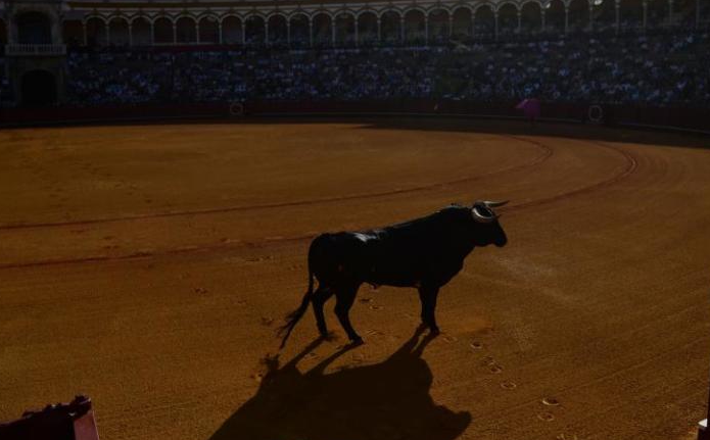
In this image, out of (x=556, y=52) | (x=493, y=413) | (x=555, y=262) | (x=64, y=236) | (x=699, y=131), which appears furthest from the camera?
(x=556, y=52)

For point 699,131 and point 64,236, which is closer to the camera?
point 64,236

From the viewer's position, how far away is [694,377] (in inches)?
219

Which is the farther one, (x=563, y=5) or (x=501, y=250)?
(x=563, y=5)

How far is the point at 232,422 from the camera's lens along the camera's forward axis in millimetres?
5113

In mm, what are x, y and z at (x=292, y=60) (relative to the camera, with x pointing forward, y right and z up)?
(48830, -4699, 12096)

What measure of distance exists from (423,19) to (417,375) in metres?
50.9

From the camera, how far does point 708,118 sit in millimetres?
25723

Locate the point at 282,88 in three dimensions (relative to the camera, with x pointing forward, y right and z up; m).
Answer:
(46.97, -5.25, 9.60)

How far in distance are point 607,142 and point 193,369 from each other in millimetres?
21557

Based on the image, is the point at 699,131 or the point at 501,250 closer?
the point at 501,250

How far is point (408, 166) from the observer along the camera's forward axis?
18558 mm

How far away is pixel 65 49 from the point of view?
153 ft

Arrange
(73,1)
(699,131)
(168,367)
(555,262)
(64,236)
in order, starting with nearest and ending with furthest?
(168,367) → (555,262) → (64,236) → (699,131) → (73,1)

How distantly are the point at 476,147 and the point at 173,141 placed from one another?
42.2 feet

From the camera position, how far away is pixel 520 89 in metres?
40.0

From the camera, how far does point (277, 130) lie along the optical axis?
32.4m

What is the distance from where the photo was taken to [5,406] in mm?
5460

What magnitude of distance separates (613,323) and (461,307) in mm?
1682

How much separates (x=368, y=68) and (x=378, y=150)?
84.3 feet

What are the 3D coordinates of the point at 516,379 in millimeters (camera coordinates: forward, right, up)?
(5674, 1432, -1411)

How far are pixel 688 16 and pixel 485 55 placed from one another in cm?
1311

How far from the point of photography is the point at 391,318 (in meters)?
7.25
